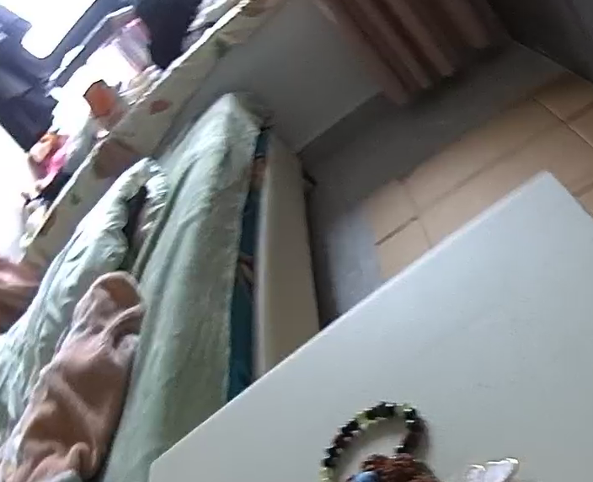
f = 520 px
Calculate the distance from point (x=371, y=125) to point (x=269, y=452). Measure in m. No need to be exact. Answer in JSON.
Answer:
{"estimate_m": 1.6}
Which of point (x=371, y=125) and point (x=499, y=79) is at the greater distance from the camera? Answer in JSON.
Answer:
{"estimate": "point (x=371, y=125)"}
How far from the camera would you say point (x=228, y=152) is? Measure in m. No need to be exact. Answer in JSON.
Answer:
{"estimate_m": 1.3}
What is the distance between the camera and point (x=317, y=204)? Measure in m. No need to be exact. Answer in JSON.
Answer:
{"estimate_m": 1.7}
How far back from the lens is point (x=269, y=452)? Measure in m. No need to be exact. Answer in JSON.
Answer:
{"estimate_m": 0.3}
